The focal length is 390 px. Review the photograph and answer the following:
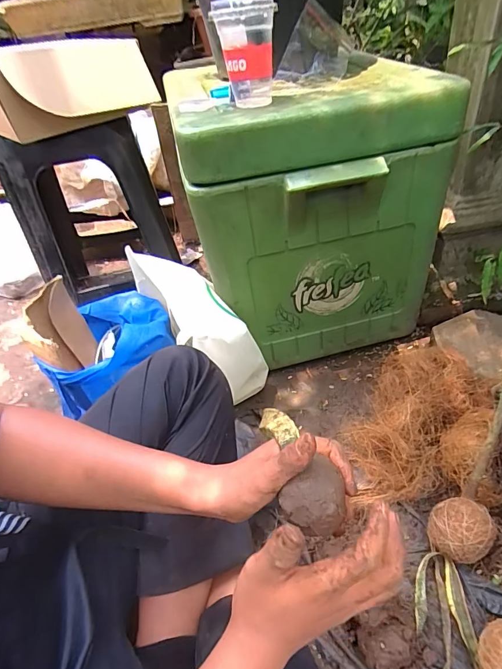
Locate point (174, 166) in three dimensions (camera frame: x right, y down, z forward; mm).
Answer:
(-214, -482, 1241)

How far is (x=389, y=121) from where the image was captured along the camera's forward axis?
58.8 centimetres

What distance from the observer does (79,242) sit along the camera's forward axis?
1.286m

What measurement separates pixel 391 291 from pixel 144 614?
0.679 m

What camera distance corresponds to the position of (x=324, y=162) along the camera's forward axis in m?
0.611

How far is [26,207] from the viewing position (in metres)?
0.877

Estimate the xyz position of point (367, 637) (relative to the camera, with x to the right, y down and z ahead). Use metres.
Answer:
(0.146, 0.379, 0.436)

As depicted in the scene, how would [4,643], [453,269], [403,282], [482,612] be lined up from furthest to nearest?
1. [453,269]
2. [403,282]
3. [482,612]
4. [4,643]

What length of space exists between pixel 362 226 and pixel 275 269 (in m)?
0.166

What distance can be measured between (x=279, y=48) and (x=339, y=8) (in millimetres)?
226

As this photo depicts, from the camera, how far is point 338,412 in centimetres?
76.1

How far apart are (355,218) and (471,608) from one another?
611mm

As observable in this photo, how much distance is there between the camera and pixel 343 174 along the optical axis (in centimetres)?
60.3

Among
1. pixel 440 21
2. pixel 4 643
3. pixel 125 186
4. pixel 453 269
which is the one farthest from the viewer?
pixel 440 21

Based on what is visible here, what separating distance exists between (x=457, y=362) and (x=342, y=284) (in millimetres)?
252

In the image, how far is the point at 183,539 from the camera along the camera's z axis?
17.53 inches

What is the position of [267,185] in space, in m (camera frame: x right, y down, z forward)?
(0.028, -0.215, 0.611)

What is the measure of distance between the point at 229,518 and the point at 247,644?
96 mm

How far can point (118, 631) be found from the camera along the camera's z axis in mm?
372

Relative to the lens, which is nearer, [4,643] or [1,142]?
[4,643]

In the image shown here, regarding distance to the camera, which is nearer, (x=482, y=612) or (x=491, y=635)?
(x=491, y=635)

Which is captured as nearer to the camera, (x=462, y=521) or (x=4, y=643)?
(x=4, y=643)

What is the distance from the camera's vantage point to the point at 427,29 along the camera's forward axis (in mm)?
1761
